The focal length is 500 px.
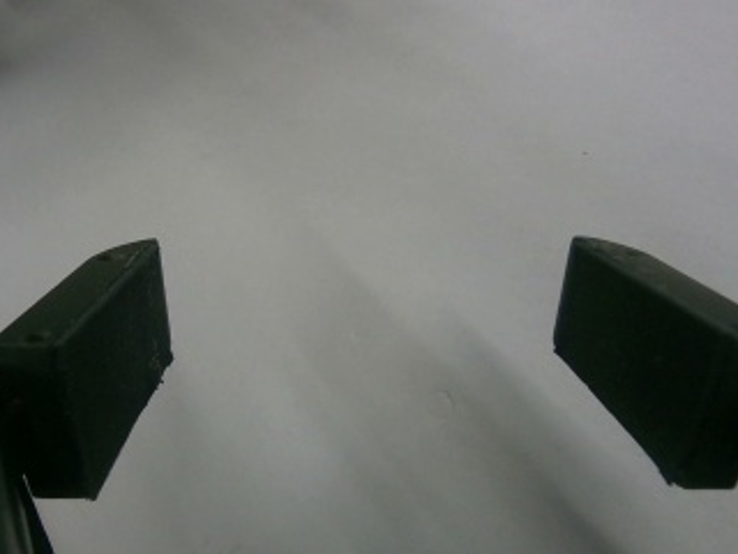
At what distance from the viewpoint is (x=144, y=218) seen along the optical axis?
0.17 meters

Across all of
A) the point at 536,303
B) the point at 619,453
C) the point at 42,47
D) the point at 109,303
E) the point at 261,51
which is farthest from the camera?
the point at 42,47

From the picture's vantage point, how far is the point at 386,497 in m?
0.12

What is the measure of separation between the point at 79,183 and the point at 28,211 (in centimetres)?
2.2

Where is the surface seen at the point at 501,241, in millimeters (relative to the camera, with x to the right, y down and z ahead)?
(38, -10, 147)

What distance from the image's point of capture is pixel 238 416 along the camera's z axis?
133mm

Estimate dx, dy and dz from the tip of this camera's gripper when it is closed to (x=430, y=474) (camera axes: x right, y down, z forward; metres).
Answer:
(0.015, 0.038, 0.007)

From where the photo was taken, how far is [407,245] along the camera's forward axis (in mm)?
151

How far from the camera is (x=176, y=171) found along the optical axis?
0.18m

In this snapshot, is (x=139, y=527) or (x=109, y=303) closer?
(x=109, y=303)

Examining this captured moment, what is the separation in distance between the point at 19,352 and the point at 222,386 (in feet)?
0.26

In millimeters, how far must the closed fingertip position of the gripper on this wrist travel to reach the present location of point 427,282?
36

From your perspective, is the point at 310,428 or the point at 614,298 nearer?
the point at 614,298

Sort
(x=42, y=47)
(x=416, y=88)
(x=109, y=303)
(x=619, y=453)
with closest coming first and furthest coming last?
(x=109, y=303)
(x=619, y=453)
(x=416, y=88)
(x=42, y=47)

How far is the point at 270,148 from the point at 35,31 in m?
0.18

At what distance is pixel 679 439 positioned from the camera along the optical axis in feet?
0.24

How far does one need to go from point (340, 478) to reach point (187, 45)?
0.650 feet

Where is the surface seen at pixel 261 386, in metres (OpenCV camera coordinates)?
(-0.030, 0.030, 0.136)

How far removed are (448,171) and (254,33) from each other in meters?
0.12

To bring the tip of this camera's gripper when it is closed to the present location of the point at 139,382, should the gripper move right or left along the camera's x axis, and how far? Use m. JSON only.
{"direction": "left", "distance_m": 0.041}

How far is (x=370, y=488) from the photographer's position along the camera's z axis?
119mm

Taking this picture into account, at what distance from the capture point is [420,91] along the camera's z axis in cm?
18.2

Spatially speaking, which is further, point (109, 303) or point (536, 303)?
point (536, 303)

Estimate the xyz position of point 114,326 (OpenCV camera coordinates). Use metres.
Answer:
(-0.041, 0.008, 0.078)

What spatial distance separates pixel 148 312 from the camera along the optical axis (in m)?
0.09

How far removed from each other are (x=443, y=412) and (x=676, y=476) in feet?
0.19

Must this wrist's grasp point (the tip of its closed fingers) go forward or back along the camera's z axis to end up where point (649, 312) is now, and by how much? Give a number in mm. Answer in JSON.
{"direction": "back", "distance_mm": 33}
